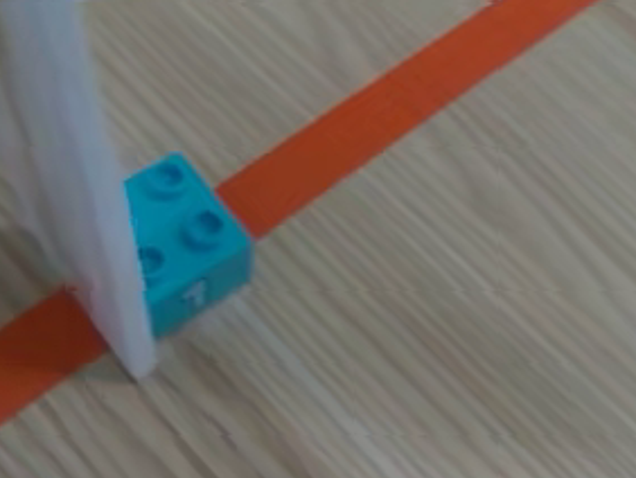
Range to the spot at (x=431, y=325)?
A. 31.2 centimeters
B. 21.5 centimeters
B. 21.5 centimeters
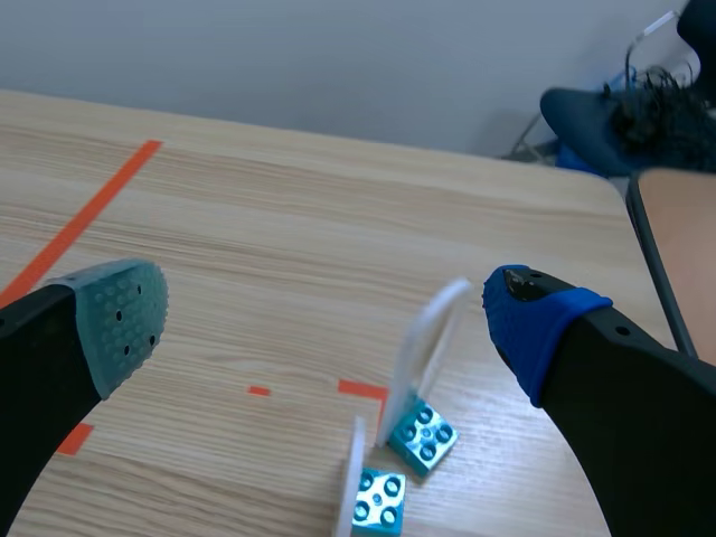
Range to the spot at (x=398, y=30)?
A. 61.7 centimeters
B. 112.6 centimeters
B. 112.6 centimeters
